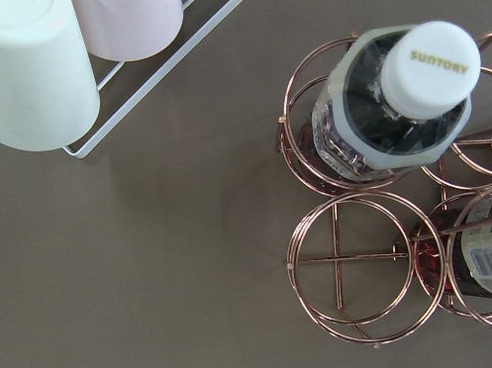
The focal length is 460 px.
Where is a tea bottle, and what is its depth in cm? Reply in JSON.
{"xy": [394, 99], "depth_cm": 15.8}
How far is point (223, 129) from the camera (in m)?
0.37
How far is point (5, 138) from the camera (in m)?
0.26
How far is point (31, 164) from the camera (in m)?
0.37
